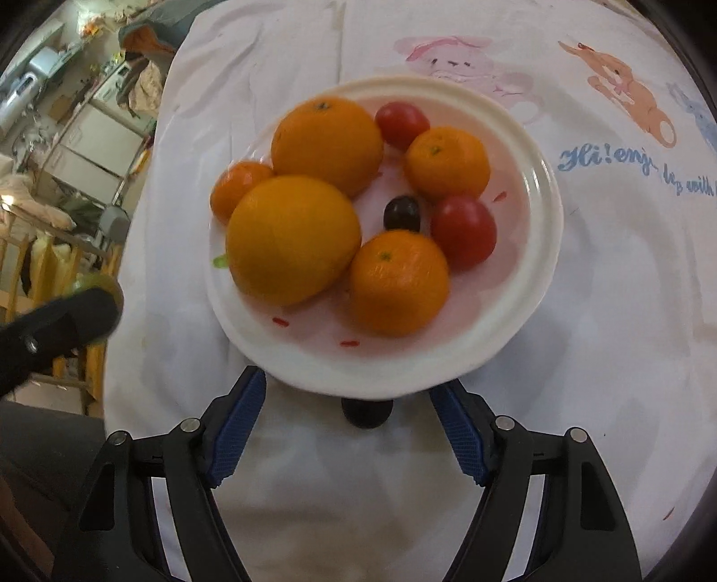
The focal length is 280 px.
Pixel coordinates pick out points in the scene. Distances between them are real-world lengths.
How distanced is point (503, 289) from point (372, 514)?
0.12 m

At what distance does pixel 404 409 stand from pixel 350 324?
0.155ft

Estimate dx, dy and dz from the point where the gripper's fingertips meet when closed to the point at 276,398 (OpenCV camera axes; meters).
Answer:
(-0.038, 0.015, 0.004)

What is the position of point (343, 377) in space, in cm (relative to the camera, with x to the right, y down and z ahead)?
(-0.2, 3.2, 10.8)

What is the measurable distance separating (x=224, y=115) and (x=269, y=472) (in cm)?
29.1

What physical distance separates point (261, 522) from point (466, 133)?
0.23 meters

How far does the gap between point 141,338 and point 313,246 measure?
15.6 centimetres

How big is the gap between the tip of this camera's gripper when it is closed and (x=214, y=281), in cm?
8.9

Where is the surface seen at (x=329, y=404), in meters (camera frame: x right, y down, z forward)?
(-0.009, 0.051, 0.125)

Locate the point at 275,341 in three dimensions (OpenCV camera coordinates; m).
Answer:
(-0.034, 0.020, 0.127)

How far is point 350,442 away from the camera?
11.8 cm

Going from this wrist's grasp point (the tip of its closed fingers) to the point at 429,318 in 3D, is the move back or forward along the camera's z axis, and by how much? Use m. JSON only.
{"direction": "back", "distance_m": 0.022}

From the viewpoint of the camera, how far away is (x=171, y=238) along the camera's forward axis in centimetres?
17.3

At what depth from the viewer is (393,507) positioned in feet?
0.33

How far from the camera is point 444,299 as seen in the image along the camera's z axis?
0.11 metres

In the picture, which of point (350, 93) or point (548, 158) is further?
point (350, 93)

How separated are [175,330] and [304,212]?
0.12m

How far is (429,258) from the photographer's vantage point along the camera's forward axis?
10.1 centimetres

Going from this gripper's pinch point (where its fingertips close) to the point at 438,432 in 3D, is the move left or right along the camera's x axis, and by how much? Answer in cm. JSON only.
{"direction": "right", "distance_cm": 3.9}

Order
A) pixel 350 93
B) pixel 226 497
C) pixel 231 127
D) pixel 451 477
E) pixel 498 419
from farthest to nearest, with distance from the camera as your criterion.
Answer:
pixel 231 127
pixel 350 93
pixel 226 497
pixel 451 477
pixel 498 419

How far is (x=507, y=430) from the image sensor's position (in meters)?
0.07

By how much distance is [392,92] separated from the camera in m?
0.14

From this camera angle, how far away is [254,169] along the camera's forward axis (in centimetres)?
13.3

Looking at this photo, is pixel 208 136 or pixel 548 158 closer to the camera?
pixel 548 158

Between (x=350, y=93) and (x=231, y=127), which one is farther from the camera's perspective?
(x=231, y=127)

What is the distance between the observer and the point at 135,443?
0.206ft

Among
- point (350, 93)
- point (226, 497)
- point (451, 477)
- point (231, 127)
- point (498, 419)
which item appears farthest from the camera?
point (231, 127)
